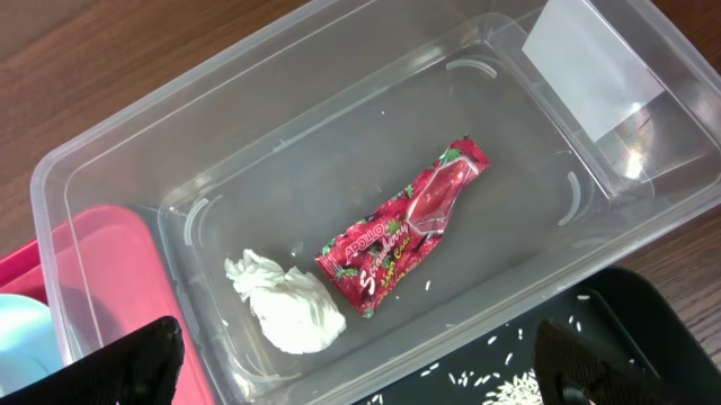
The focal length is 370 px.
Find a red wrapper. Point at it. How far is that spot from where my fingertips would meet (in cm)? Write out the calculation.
Where the fingertips would meet: at (356, 335), depth: about 9.5 cm
Red wrapper: at (372, 254), depth: about 24.4 cm
Forward = object depth - fingertip depth = 24.4 - 9.5 = 14.9 cm
Right of the fingertips: about 1.0 cm
Down from the fingertips: about 0.1 cm
Straight-line distance = sqrt(forward^2 + right^2 + down^2) = sqrt(14.9^2 + 1.0^2 + 0.1^2) = 14.9 cm
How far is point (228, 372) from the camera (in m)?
0.249
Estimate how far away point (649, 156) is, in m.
0.207
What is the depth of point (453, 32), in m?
0.282
